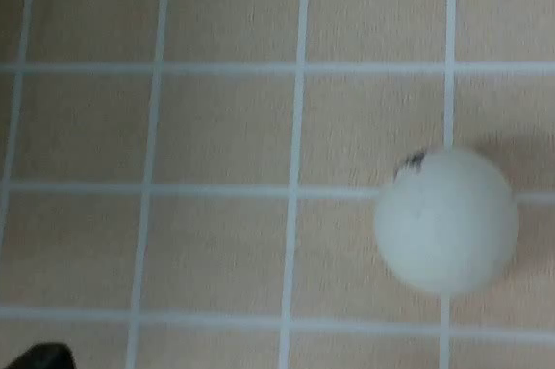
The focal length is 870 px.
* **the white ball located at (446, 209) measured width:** 3.8cm.
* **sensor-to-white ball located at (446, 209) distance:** 22.7cm.
